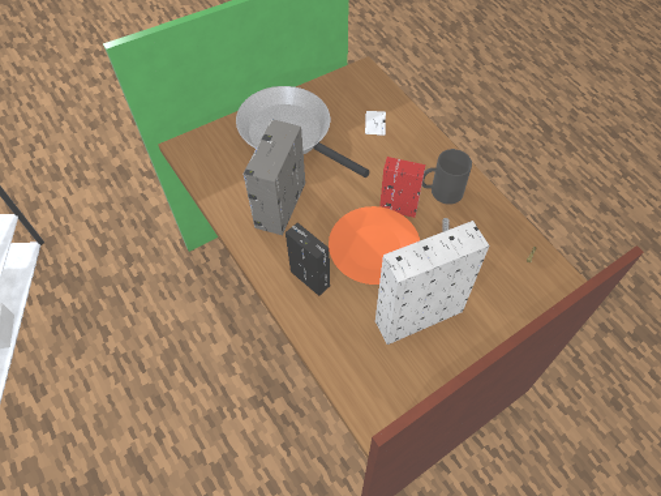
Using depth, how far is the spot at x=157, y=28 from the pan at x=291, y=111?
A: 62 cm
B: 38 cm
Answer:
B
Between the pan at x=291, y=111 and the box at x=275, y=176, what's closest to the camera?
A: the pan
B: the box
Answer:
B
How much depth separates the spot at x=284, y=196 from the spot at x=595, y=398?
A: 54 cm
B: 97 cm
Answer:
A
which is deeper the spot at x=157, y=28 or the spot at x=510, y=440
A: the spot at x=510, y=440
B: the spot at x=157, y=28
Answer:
A
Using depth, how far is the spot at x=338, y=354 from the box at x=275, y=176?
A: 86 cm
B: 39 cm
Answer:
B
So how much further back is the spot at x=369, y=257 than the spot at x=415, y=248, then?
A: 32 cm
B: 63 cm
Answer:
A
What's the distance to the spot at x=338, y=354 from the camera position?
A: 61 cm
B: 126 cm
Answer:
B
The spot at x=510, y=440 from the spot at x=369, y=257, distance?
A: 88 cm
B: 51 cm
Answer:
A
